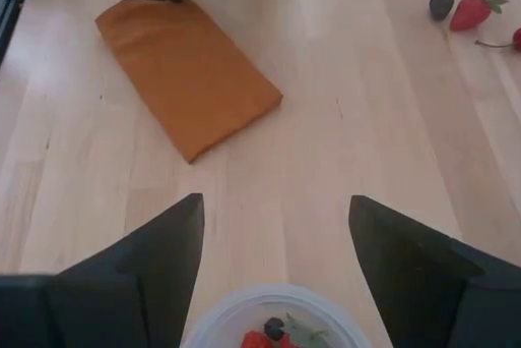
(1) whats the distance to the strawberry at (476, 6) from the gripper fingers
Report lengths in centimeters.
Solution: 35.7 cm
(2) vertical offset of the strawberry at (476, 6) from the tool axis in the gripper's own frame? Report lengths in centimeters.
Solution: up 8.8 cm
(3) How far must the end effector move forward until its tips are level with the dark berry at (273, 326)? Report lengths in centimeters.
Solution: 8.3 cm
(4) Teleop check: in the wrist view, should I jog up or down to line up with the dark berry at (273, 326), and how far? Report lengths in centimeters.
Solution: down 13.4 cm
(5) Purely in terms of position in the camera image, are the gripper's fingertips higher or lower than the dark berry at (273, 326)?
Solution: higher
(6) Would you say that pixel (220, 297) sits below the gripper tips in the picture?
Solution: yes
